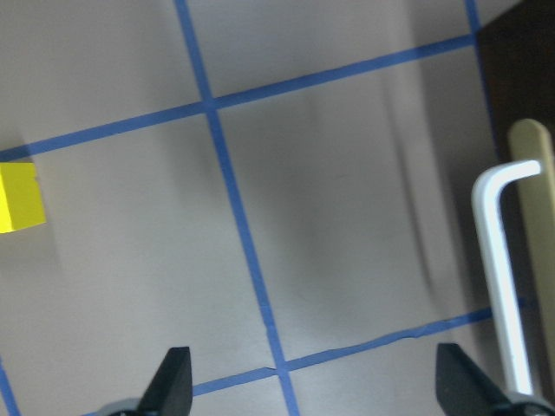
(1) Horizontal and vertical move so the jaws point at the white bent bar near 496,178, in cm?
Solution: 10.2 right, then 6.8 up
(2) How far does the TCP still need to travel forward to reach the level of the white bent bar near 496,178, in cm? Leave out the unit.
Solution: 6.1
